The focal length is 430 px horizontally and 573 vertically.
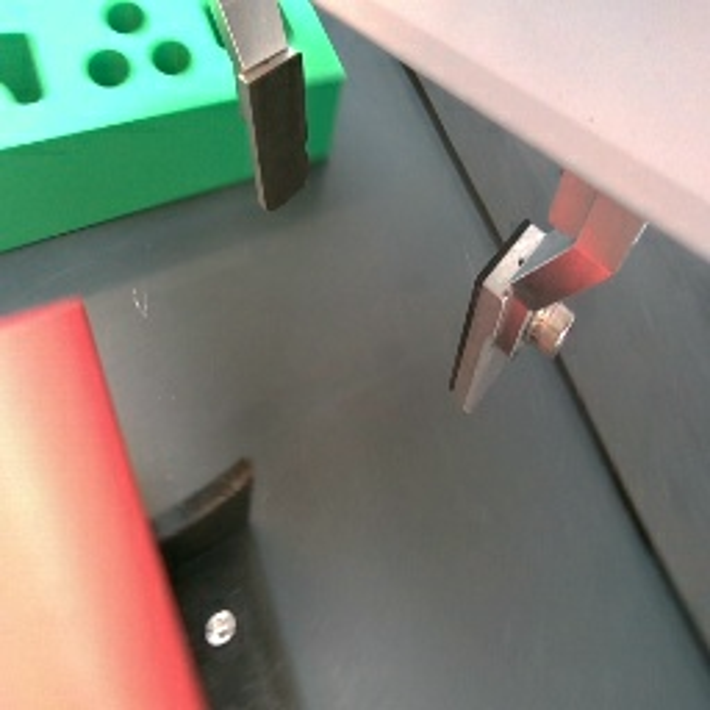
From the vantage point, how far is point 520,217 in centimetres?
29.5

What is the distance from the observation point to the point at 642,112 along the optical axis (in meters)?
0.061

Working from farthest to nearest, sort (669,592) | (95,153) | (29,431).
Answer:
(669,592)
(95,153)
(29,431)

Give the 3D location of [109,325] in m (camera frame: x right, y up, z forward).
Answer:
(-0.123, 0.011, 0.223)

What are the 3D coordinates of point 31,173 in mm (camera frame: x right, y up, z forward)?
(-149, 64, 202)

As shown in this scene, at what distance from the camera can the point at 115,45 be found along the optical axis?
0.222 meters

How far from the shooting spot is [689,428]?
9.47 inches

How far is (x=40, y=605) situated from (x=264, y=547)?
11.3cm

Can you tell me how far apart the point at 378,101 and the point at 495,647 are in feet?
0.940

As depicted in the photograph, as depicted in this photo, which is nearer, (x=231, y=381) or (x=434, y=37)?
(x=434, y=37)

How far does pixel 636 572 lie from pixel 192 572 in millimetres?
241

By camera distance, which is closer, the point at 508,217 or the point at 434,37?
the point at 434,37

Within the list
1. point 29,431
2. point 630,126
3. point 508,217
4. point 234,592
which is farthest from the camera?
point 508,217

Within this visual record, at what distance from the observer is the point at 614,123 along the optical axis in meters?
0.064

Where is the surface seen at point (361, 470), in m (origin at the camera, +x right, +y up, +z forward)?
(0.008, -0.046, 0.229)

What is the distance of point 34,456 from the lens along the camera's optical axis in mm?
98

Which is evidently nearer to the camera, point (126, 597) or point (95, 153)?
point (126, 597)

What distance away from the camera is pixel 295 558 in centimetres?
20.6

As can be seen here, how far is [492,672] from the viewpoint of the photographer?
0.685ft

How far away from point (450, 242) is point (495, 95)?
22.9 cm

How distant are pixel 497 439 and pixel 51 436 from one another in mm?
222

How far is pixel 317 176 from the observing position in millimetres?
292

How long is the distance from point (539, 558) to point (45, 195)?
29.3 centimetres
